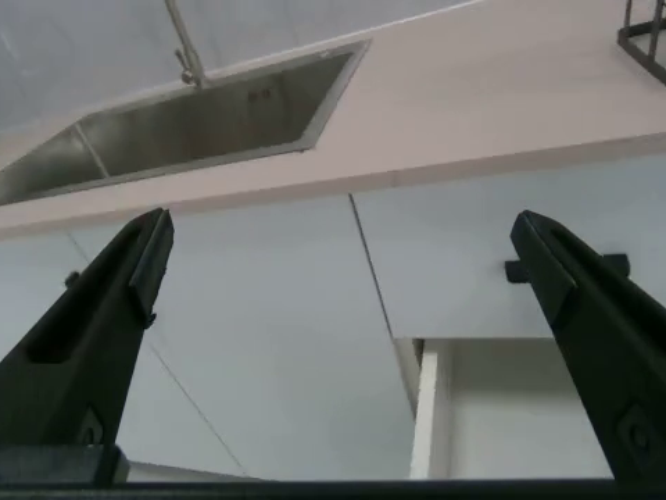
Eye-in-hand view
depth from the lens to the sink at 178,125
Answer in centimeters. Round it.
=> 94 centimeters
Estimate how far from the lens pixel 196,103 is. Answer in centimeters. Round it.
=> 90 centimeters
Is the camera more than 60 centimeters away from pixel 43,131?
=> yes
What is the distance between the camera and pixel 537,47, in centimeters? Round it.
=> 55 centimeters
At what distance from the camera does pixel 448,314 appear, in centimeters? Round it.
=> 51 centimeters
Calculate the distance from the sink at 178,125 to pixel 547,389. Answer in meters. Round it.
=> 0.83 meters
